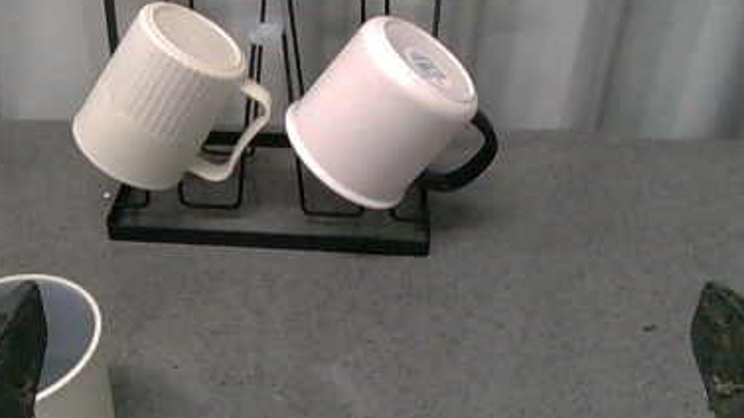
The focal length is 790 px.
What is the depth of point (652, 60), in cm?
68.9
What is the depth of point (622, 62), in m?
0.698
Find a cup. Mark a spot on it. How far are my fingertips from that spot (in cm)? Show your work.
Where the fingertips would meet: at (351, 302), depth: about 10.0 cm
Cup: at (172, 77), depth: about 46.1 cm
Ahead = object depth - fingertip depth = 46.1 - 10.0 = 36.1 cm
Right of the fingertips: about -7.6 cm
Down from the fingertips: about -5.1 cm
Distance = sqrt(ahead^2 + right^2 + down^2) = sqrt(36.1^2 + (-7.6)^2 + (-5.1)^2) = 37.2 cm
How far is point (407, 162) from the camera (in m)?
0.471
